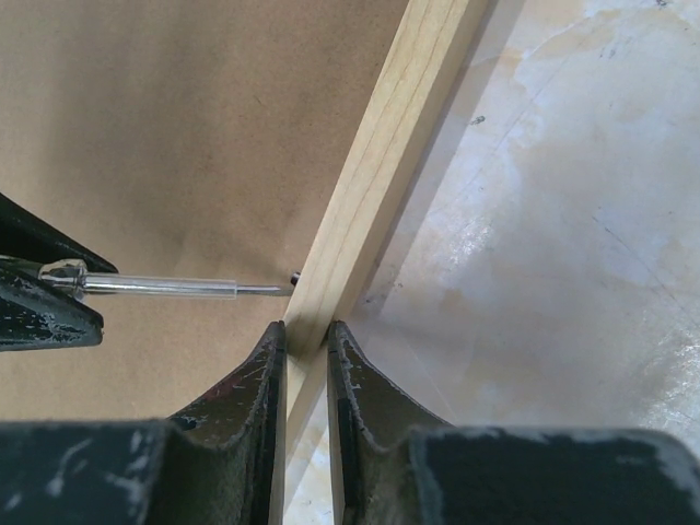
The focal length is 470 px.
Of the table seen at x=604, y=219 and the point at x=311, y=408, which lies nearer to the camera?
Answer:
The table seen at x=604, y=219 is closest.
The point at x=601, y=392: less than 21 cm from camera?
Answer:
Yes
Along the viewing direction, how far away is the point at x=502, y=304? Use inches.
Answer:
Approximately 5.3 in.
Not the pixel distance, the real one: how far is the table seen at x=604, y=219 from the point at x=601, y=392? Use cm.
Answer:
About 4.5 cm apart.
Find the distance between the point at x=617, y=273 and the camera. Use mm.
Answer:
It's roughly 122 mm from the lens.
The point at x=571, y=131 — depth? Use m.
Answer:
I'd say 0.123 m.
